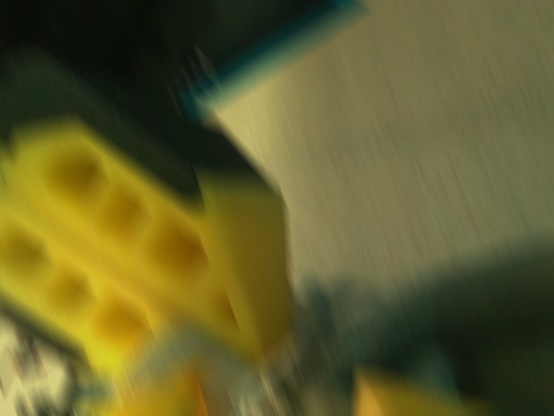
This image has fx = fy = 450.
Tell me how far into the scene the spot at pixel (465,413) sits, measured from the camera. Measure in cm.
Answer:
7.1 cm
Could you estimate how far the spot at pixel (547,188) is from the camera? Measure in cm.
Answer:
23.1 cm
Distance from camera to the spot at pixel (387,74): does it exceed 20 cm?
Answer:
yes
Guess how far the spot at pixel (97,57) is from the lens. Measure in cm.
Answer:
11.5 cm
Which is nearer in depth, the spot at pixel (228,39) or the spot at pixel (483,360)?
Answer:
the spot at pixel (483,360)
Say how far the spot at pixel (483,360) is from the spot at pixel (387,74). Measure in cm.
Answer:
26.6 cm
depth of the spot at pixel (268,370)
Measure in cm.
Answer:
9.0 cm
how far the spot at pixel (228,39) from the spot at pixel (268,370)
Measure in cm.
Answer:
53.7 cm
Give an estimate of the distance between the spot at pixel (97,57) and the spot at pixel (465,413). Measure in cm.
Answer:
11.3 cm
